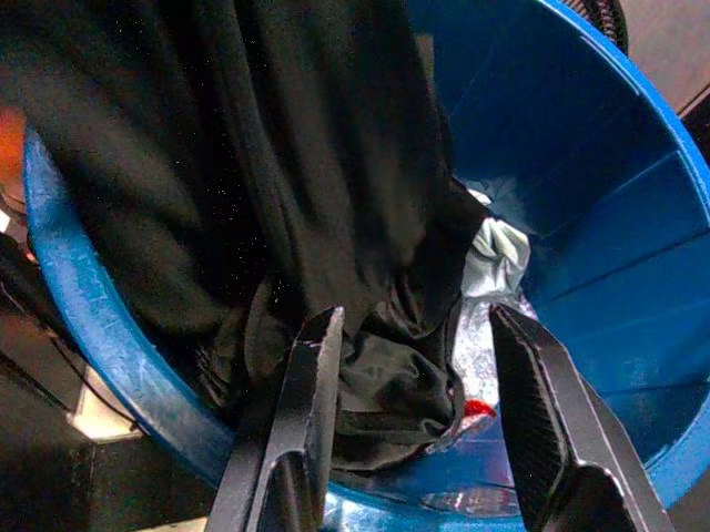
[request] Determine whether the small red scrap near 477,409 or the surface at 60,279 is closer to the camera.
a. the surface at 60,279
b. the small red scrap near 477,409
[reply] a
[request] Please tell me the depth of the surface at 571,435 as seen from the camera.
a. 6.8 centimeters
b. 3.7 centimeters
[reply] a
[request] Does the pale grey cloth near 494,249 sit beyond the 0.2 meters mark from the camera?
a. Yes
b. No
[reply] a
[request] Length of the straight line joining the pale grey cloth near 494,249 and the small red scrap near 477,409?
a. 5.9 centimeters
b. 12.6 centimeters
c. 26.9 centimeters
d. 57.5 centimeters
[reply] b
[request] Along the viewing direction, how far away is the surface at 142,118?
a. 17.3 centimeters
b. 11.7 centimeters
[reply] b
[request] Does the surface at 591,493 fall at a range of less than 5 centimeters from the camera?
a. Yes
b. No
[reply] b
